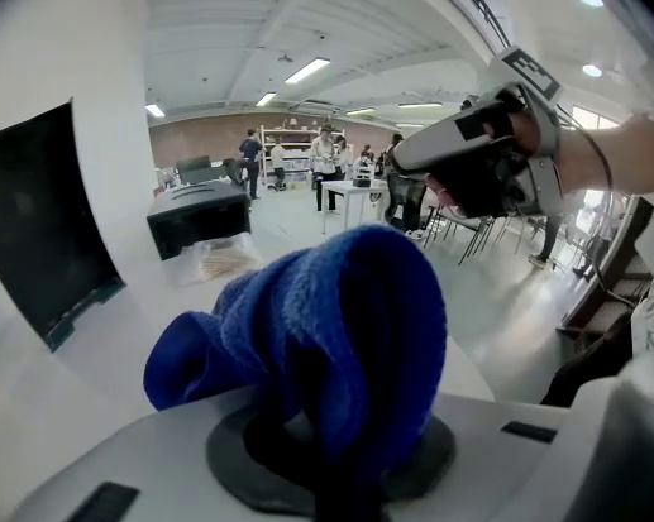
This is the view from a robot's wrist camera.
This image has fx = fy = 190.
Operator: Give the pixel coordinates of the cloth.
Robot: (333, 327)
